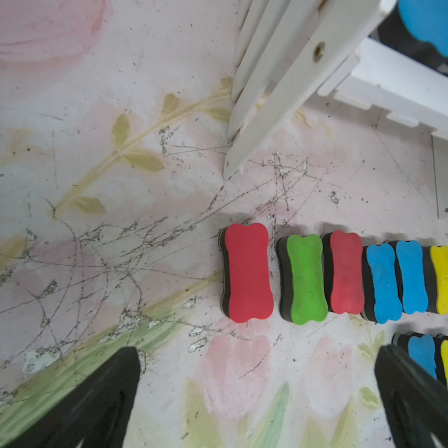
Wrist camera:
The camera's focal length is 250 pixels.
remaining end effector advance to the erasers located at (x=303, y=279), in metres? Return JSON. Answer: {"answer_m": 0.108}
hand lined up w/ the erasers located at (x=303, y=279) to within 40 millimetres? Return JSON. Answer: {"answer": false}
